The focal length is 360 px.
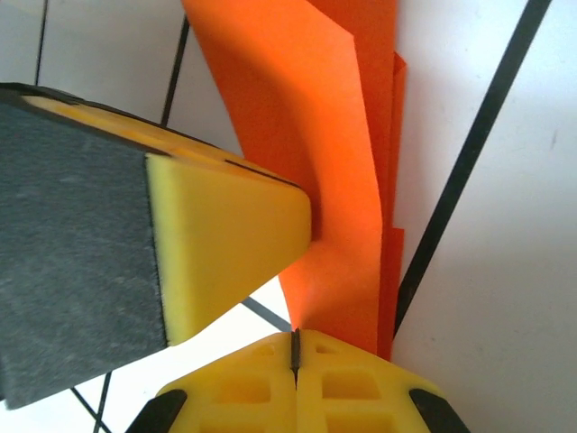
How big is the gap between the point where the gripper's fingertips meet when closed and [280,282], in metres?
0.020

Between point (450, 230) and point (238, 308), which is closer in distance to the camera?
point (450, 230)

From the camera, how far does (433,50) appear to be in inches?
3.17

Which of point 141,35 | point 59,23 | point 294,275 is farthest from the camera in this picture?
point 59,23

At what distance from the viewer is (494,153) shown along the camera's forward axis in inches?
2.98

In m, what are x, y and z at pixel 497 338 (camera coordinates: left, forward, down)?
(-0.046, 0.078, 0.026)

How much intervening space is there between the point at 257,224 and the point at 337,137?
3.0 centimetres

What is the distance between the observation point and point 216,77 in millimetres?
112

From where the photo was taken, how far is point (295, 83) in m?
0.091

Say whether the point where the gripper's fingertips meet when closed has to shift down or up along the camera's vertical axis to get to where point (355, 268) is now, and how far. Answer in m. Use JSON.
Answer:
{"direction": "up", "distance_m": 0.023}

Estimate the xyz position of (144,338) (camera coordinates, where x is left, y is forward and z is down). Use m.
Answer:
(0.026, 0.065, 0.022)

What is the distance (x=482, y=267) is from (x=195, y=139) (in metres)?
0.088

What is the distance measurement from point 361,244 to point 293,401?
0.039 meters

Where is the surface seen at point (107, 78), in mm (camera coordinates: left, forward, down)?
(75, 146, -59)

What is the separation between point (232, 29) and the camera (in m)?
0.101

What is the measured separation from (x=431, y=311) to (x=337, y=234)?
2.9cm

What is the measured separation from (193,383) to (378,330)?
0.046 m

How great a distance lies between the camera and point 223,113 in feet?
0.375

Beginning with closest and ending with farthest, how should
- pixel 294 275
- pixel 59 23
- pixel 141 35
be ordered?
pixel 294 275
pixel 141 35
pixel 59 23

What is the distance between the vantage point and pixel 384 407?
0.191ft

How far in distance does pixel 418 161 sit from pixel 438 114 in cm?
1.1

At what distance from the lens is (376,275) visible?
3.32 inches

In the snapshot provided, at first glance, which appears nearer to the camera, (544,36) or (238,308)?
(544,36)

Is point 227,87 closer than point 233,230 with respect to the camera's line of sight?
No

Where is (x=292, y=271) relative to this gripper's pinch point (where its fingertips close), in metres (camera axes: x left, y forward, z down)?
(0.001, 0.006, -0.020)

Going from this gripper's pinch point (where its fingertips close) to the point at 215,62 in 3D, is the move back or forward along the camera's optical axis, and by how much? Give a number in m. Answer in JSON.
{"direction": "forward", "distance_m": 0.018}

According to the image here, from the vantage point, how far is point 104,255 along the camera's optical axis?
6.1 centimetres
